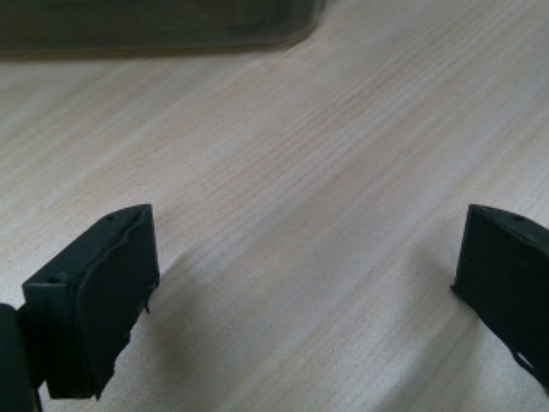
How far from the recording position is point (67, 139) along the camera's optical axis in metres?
0.127

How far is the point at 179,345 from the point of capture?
0.096 meters

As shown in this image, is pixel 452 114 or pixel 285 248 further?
pixel 452 114

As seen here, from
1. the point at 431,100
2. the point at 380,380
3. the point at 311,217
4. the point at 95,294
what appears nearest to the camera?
the point at 95,294

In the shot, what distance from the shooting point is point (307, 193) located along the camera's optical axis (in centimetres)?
11.6

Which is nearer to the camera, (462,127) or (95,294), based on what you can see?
(95,294)

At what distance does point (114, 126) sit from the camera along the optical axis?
12.9cm

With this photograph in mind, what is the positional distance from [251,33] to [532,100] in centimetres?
10.7

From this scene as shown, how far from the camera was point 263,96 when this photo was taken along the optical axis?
0.134 meters

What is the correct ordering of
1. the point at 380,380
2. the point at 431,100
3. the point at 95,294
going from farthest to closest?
the point at 431,100 → the point at 380,380 → the point at 95,294

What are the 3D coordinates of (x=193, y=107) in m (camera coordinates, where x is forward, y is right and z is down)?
(0.133, -0.029, -0.035)

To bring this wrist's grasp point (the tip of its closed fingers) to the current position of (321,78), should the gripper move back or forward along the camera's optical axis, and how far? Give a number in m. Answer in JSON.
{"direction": "forward", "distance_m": 0.025}

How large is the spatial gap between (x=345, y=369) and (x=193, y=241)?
2.14 inches

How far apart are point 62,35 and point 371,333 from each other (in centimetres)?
15.9

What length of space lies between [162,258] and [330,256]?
1.90 inches

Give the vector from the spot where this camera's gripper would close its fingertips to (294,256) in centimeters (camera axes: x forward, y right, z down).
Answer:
(-0.7, -0.4, 0.7)

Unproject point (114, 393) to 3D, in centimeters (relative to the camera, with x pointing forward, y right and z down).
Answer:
(9.1, -4.0, 4.6)

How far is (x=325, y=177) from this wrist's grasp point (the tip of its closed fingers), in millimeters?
18

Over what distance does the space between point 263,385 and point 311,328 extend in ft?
0.060

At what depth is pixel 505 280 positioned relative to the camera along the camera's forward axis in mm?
76

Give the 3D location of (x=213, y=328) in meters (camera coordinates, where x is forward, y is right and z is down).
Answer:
(0.098, -0.016, 0.032)

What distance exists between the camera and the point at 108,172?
0.395 feet

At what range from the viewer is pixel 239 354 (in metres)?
0.095

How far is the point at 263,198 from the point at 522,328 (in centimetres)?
7.3

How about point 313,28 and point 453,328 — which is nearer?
point 453,328

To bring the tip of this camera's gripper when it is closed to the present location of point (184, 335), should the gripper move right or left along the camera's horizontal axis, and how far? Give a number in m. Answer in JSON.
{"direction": "left", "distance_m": 0.033}

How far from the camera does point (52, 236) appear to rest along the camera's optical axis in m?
0.111
